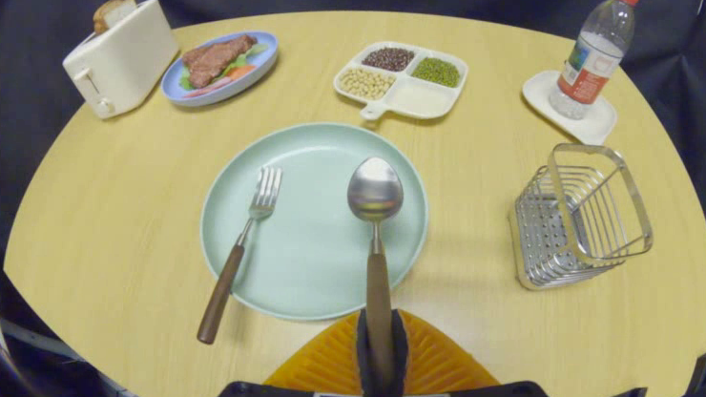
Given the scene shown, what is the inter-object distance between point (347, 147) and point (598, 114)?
1.174 ft

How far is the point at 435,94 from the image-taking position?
0.355 metres

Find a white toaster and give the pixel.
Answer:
[120,58]

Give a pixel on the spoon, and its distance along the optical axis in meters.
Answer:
(375, 211), 0.207 meters

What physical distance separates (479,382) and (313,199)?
0.241m

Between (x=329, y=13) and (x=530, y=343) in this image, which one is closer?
(x=530, y=343)

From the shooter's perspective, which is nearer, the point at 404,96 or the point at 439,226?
the point at 439,226

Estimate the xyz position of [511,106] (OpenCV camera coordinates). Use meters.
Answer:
(0.206, -0.138, 0.348)

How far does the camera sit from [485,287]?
0.775 feet

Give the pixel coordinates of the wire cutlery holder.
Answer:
[578,216]

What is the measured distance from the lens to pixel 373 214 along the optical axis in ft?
0.684

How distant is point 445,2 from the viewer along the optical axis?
0.545 m

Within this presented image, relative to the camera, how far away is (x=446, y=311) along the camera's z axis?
230 millimetres

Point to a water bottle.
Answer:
(597, 53)

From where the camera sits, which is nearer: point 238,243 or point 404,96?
point 238,243

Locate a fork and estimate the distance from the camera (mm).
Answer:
(241,249), 244 mm

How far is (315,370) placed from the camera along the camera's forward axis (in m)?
0.089

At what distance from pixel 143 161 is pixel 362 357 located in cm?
40.8

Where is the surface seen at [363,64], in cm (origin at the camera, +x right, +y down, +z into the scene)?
(1.0, -22.0, 40.4)

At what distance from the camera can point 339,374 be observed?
0.286 ft

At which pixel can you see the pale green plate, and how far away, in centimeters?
(316, 278), 25.2 centimeters

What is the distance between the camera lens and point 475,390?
0.212 ft

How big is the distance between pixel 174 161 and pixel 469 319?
0.385m
